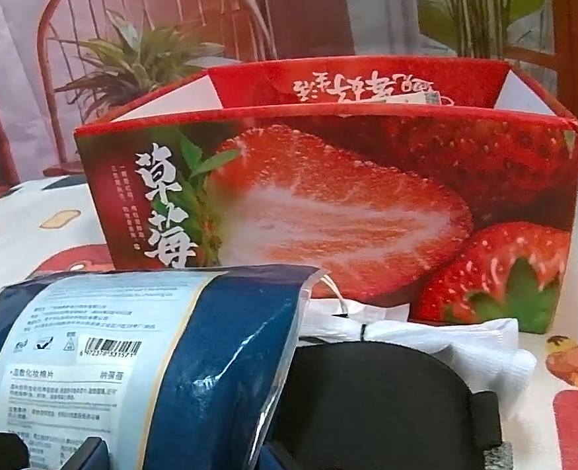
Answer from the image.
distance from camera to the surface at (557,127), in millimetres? 220 millimetres
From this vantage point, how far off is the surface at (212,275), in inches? 7.3 inches
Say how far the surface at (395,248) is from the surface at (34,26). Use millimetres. 757 millimetres
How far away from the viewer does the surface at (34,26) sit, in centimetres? 72.6 centimetres
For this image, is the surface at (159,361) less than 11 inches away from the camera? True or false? True
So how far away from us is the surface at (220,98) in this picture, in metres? 0.506 metres
